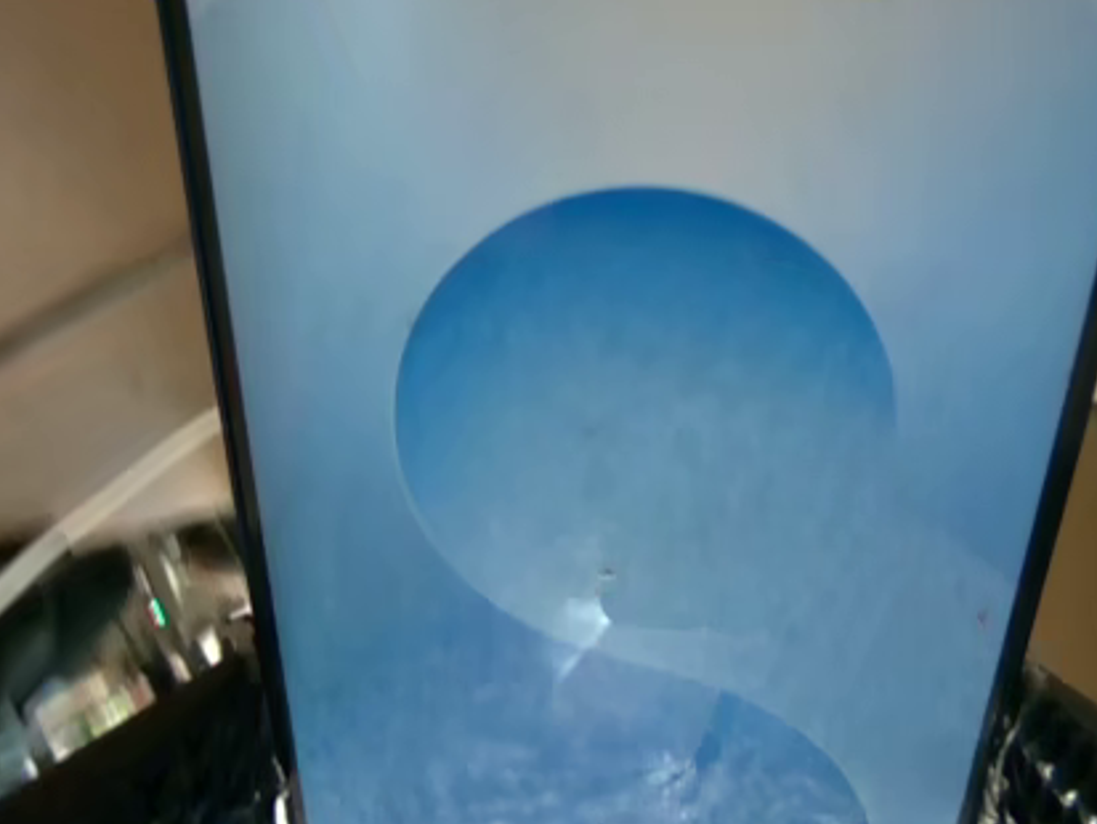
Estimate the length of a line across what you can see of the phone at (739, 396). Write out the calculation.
Physical size ≈ 7.5 cm
Edge pixels: (221, 396), (1090, 396)
Size in the image = 1090 - 221 = 869 px
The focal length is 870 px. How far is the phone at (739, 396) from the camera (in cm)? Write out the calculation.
Distance from the camera = focal length · physical size / size in the image = 870 · 7.5 / 869 = 7.5 cm
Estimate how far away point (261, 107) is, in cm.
6.6
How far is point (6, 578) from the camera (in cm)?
48.0
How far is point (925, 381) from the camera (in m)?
0.074
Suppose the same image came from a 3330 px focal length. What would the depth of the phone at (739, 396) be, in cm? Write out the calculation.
Distance from the camera = focal length · physical size / size in the image = 3330 · 7.5 / 869 = 28.7 cm
